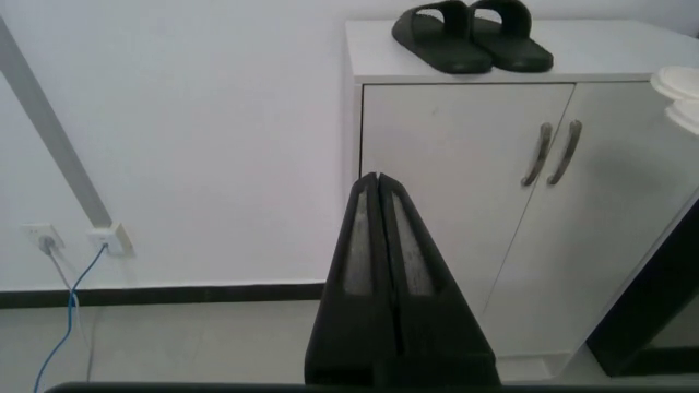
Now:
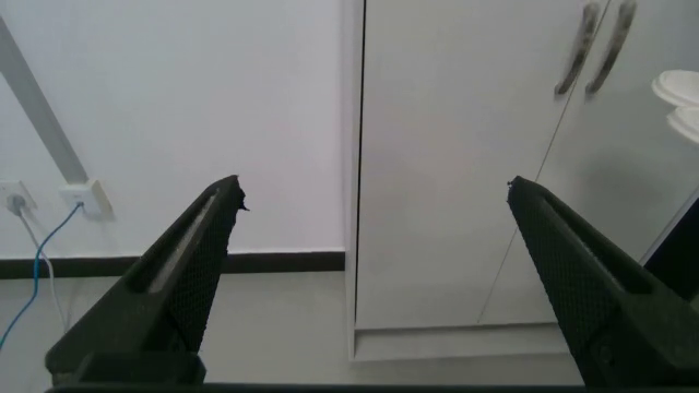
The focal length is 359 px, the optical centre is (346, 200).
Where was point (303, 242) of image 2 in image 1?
[305, 274]
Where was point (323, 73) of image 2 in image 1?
[325, 135]
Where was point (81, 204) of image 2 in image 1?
[106, 245]
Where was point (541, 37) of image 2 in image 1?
[507, 146]
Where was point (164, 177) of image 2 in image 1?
[181, 221]
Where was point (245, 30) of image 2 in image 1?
[256, 101]
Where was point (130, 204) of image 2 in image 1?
[149, 244]
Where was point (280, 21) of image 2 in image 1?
[287, 93]
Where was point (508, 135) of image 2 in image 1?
[483, 215]
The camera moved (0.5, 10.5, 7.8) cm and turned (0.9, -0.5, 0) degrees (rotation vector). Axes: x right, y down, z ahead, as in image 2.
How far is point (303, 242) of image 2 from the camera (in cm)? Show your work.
Same point in image 1: (305, 274)
Lens distortion: small
Without the rotation = (305, 274) rotated by (-0.9, 0.5, 0) degrees = (308, 280)
Shift in y = 280 - 242 = 38 px
Pixels from centre = 280 - 200 = 80 px
Depth = (focal length * move down - pixels from centre * move ahead) / shift = (359 * 10.5 - 80 * 7.8) / 38 = (3769.5 - 624) / 38 = 3145.5 / 38 = 82.8 cm
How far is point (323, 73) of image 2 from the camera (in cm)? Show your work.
Same point in image 1: (325, 135)
Lens distortion: small
Without the rotation = (325, 135) rotated by (-0.9, 0.5, 0) degrees = (328, 141)
Shift in y = 141 - 73 = 68 px
Pixels from centre = 141 - 200 = -59 px
Depth = (focal length * move down - pixels from centre * move ahead) / shift = (359 * 10.5 - (-59) * 7.8) / 68 = (3769.5 - (-460.2)) / 68 = 4229.7 / 68 = 62.2 cm
